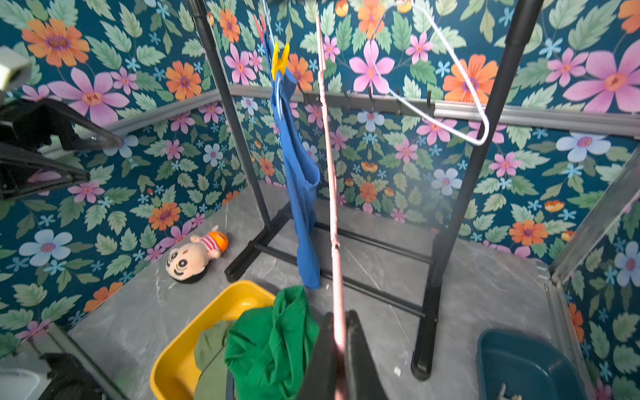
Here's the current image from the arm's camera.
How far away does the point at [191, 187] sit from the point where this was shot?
93 cm.
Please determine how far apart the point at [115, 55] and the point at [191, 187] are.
42 cm.
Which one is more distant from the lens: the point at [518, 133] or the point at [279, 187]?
The point at [279, 187].
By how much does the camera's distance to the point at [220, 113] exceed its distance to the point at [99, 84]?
31 cm.
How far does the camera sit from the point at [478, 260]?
65 cm.
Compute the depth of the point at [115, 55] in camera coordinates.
65 cm.
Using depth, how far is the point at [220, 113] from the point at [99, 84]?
36 cm.
